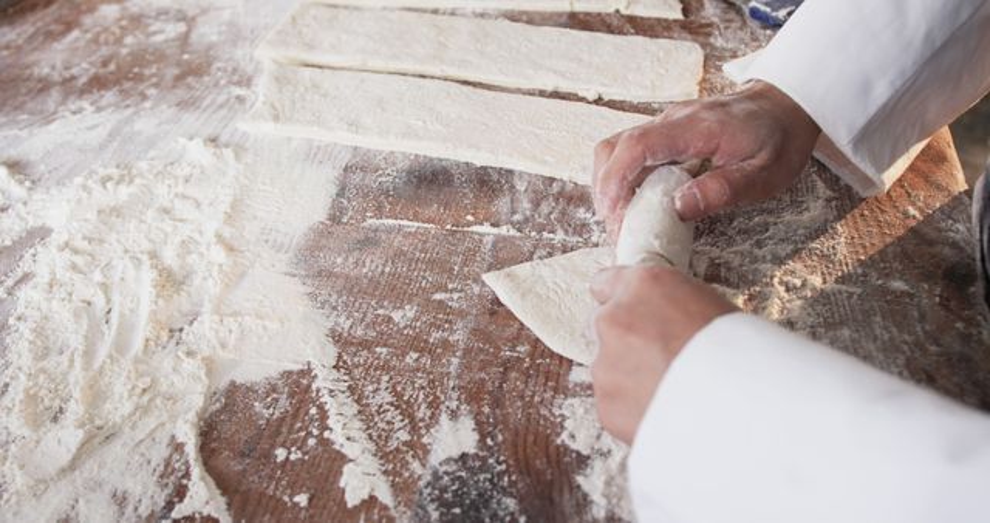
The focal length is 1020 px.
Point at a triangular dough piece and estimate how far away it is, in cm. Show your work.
Pixel: (556, 299)
Edge pixels: (522, 265), (596, 352)
Size in pixels = √((596 − 522)² + (352 − 265)²) = 114 px
Real size ≈ 8.0 cm
Depth = focal length × real size ÷ size in pixels = 1020 × 8.0 ÷ 114 = 71.6 cm
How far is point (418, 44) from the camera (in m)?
0.96
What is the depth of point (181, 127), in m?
0.90
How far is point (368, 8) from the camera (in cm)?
102.9
